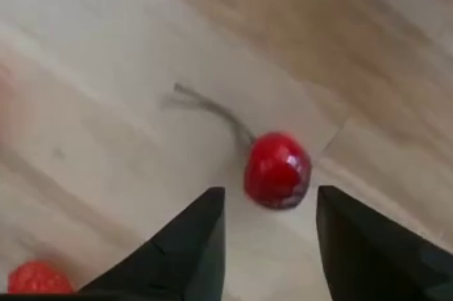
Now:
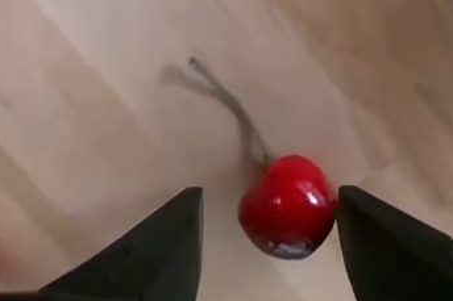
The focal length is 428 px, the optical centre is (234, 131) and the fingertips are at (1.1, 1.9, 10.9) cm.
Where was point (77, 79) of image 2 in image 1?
[104, 123]
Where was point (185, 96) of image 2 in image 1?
[181, 113]
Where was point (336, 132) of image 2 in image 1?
[298, 106]
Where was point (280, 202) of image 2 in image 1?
[268, 168]
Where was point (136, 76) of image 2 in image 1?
[143, 109]
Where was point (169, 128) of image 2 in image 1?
[176, 139]
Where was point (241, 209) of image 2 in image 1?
[244, 182]
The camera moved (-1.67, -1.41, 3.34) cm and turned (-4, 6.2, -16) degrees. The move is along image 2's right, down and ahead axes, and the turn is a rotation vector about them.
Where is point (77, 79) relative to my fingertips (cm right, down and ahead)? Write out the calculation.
Match in image 1: (104, 123)
Lens distortion: small
Without the rotation = (104, 123) rotated by (4, -6.2, 16) degrees = (63, 49)
Parallax in y = 49 - 79 = -30 px
Pixels from centre = 49 - 131 = -82 px
Depth = (focal length · move down - pixels from centre · move ahead) / parallax = (428 · (-1.41) - (-82) · 3.34) / (-30) = (-603.48 - (-273.88)) / (-30) = -329.6 / (-30) = 11.0 cm
Right of the camera = (x - centre x) · depth / focal length = (77 - 234) · 11.0 / 428 = -4.0 cm
Down from the camera = (y - centre y) · depth / focal length = (79 - 131) · 11.0 / 428 = -1.3 cm
From the fingertips = (right, down, depth) - fingertips = (-4.0, -1.3, 11.0) - (1.1, 1.9, 10.9) = (-5.1, -3.2, 0.1) cm
Between the fingers? no
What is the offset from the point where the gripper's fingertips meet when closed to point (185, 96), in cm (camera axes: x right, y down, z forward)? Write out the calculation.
Match in image 1: (181, 113)
Lens distortion: small
Without the rotation = (181, 113) rotated by (4, -6.2, 16) degrees = (145, 62)
Parallax in x = 145 - 185 = -40 px
Pixels from centre = 145 - 234 = -89 px
Depth = (focal length · move right - pixels from centre · move ahead) / parallax = (428 · (-1.67) - (-89) · 3.34) / (-40) = (-714.76 - (-297.26)) / (-40) = -417.5 / (-40) = 10.4 cm
Right of the camera = (x - centre x) · depth / focal length = (185 - 234) · 10.4 / 428 = -1.2 cm
Down from the camera = (y - centre y) · depth / focal length = (96 - 131) · 10.4 / 428 = -0.9 cm
From the fingertips = (right, down, depth) - fingertips = (-1.2, -0.9, 10.4) - (1.1, 1.9, 10.9) = (-2.3, -2.8, -0.5) cm
Between the fingers? no
